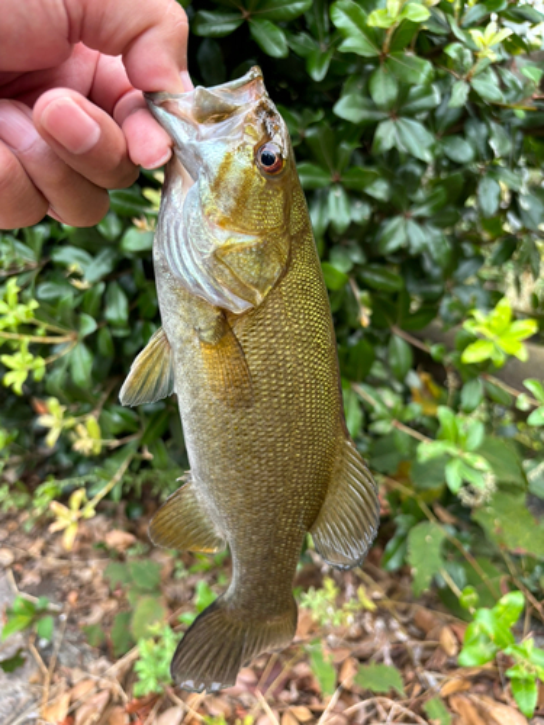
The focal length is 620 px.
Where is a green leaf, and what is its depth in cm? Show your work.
Position in the image: (425, 554)
Edges: (418, 595), (428, 522)
Apparent size = √((428 − 418)² + (595 − 522)²) = 74 px
Physical size ≈ 4.0 cm
Depth = focal length × physical size ÷ apparent size = 620 × 4.0 ÷ 74 = 33.5 cm
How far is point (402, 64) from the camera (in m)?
0.261
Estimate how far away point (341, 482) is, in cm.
23.7
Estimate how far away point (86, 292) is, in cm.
31.4
